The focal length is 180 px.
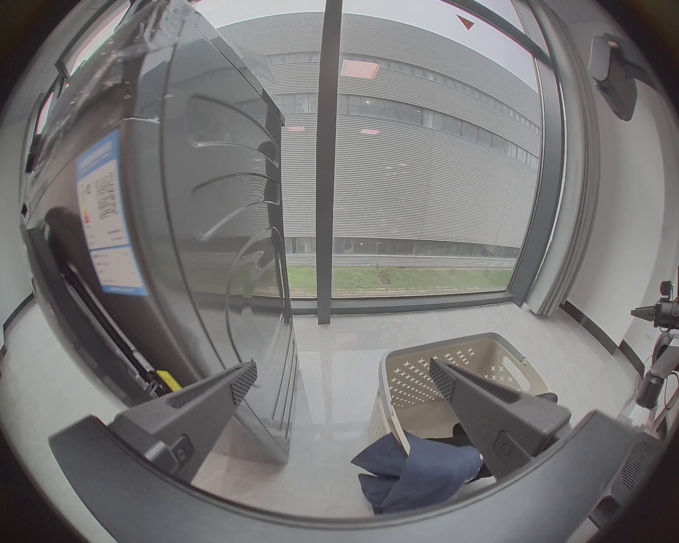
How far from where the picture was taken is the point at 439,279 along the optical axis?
1.07m

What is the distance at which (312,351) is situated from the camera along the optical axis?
770 mm

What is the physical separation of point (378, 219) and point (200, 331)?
34.18 inches

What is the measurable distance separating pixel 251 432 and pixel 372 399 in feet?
1.62

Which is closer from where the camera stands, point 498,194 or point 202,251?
point 202,251

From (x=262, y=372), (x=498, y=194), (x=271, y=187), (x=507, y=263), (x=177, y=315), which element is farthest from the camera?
(x=507, y=263)

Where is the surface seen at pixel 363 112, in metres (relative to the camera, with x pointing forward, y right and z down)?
(0.654, 0.107, -0.699)

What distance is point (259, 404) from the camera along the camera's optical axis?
0.814 ft

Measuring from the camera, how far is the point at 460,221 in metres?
0.91

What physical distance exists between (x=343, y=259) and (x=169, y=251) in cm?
87.4

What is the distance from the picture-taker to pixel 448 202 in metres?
0.86

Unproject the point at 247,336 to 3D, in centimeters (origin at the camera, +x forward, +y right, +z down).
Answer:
(23.6, -12.9, 9.2)

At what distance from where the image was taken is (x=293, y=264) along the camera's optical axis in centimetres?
91.3

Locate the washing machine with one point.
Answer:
[197, 247]

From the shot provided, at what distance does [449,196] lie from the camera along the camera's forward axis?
0.84 meters

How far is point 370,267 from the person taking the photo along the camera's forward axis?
99.6 centimetres

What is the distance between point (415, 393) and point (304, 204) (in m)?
0.82

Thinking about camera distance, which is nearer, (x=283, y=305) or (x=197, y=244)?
(x=197, y=244)
